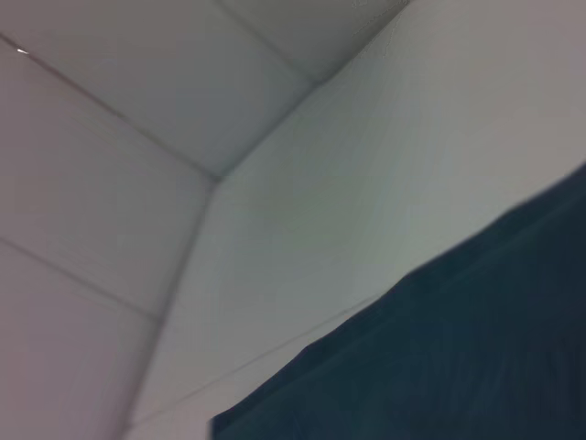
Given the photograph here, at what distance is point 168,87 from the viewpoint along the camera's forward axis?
1.141m

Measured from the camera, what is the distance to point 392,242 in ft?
1.805

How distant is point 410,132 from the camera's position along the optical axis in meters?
0.649

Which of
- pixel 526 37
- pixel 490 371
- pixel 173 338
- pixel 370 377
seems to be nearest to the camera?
pixel 490 371

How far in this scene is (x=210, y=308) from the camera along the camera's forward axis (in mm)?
898

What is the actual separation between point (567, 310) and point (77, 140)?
1.036 meters

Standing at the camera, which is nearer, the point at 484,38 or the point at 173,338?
the point at 484,38

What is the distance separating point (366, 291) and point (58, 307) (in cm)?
66.5

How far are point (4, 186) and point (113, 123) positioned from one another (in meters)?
0.282

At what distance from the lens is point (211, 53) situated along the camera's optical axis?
1057 millimetres

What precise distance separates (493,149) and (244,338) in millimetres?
394

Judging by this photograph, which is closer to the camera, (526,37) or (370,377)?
(370,377)

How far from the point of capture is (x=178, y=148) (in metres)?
1.272

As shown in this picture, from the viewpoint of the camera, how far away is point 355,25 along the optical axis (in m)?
0.957

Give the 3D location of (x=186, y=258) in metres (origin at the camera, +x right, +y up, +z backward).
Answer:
(-0.240, -0.077, -1.186)

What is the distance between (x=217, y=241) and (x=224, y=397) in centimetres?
43.2

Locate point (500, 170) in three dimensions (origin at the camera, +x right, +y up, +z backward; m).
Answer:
(0.171, 0.044, -0.474)

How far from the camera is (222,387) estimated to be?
702mm

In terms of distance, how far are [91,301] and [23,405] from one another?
0.208 metres

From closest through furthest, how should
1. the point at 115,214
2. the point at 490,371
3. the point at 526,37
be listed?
the point at 490,371
the point at 526,37
the point at 115,214

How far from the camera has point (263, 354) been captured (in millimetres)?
654

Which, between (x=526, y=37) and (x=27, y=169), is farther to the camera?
(x=27, y=169)

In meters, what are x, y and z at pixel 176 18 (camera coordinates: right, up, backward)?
(-0.222, 0.368, -1.013)
